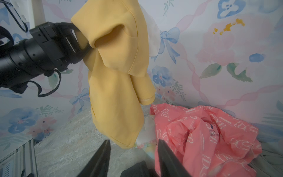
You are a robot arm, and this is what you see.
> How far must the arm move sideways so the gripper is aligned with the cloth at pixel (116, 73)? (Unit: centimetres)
3.5 centimetres to the left
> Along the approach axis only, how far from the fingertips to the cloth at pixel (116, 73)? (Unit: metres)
0.142 metres
